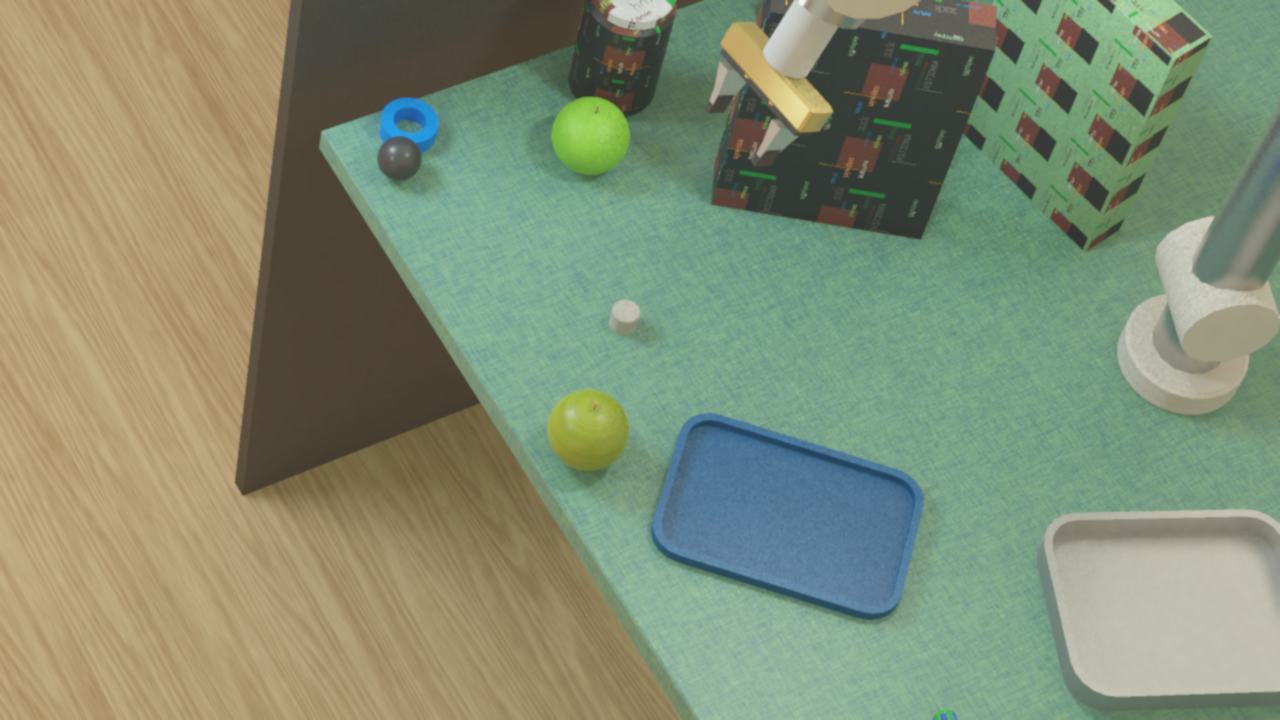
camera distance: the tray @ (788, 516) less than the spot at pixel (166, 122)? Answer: Yep.
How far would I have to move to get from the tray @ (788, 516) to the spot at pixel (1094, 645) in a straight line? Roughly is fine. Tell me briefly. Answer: They're about 1ft apart.
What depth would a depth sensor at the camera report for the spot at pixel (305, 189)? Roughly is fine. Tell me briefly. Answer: I'd say 11ft.
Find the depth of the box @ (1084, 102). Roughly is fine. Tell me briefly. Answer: 10ft from the camera.
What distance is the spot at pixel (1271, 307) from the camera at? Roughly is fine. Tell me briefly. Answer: Roughly 10ft.
